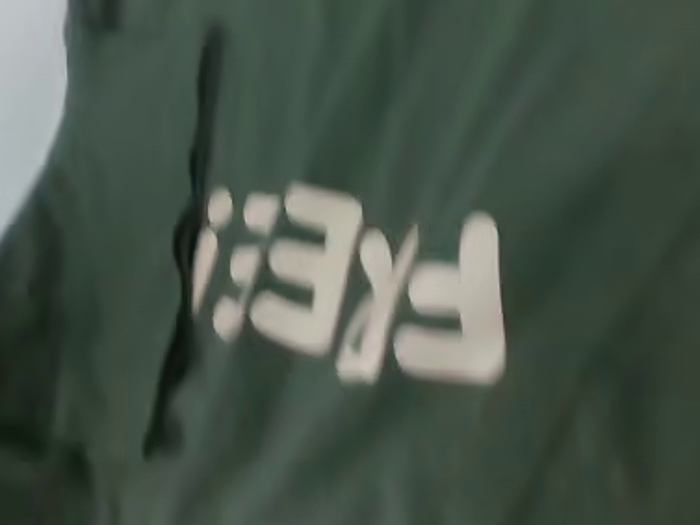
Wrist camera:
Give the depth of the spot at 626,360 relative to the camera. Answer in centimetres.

30 centimetres.

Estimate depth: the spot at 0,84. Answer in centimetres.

63 centimetres.

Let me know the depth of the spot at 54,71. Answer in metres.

0.58 metres.

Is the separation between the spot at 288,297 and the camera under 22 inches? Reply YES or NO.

YES.

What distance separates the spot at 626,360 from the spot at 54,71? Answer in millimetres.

386 millimetres.

